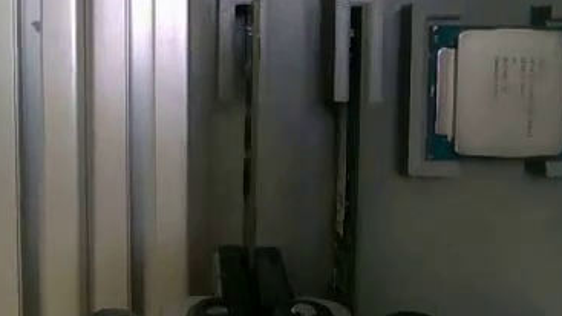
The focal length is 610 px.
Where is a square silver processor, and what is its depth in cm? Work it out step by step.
Position in the image: (510, 111)
Endpoints: (512, 29), (512, 157)
Size in the image = 157 - 29 = 128 px
Real size ≈ 4.2 cm
Distance = focal length · real size / size in the image = 610 · 4.2 / 128 = 20.0 cm
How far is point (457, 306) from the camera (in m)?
0.22
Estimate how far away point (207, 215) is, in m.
0.22
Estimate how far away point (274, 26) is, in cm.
21.1
